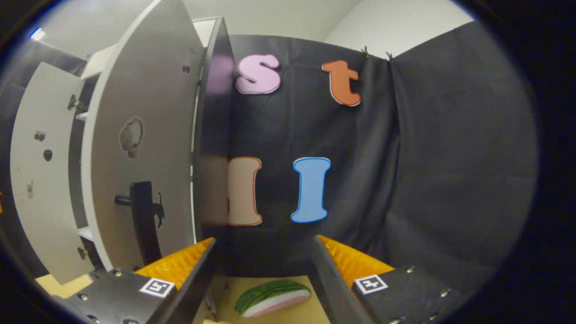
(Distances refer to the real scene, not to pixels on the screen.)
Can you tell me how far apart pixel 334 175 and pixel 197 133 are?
604mm

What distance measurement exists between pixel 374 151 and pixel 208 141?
71.5 centimetres

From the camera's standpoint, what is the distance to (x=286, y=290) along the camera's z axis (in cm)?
51.8

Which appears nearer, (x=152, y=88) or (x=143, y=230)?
(x=143, y=230)

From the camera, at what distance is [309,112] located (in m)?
0.74

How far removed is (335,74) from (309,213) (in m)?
0.73

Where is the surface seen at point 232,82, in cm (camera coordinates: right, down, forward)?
(-21.3, -36.5, 65.6)

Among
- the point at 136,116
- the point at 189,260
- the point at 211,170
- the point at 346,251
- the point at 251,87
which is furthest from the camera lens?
the point at 251,87

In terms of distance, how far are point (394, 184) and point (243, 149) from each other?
76.3 centimetres

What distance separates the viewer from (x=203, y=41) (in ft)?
1.10

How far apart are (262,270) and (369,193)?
0.65 m

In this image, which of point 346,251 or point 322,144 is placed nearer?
point 346,251

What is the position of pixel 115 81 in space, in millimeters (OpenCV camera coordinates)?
(-172, -98, 110)

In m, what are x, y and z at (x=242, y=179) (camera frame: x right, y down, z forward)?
(-0.171, 0.078, 0.690)

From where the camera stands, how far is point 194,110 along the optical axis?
0.33 m

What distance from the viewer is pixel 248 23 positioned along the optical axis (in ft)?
4.88

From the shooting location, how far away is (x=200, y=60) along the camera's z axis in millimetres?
319

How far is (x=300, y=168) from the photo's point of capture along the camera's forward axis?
0.74m

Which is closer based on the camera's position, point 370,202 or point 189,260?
point 189,260

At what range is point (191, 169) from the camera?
32.7 cm

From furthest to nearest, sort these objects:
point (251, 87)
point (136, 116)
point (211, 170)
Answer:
point (251, 87), point (211, 170), point (136, 116)

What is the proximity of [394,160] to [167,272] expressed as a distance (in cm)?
97.6

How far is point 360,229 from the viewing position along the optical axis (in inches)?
32.56
